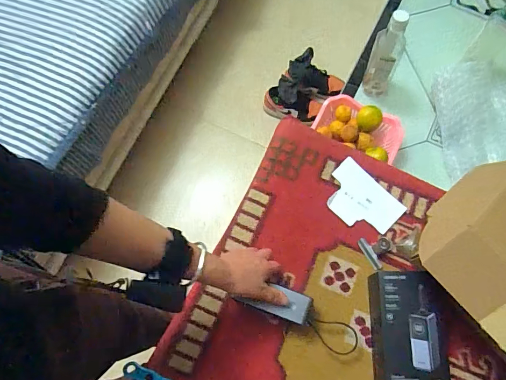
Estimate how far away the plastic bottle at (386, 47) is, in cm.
94.4
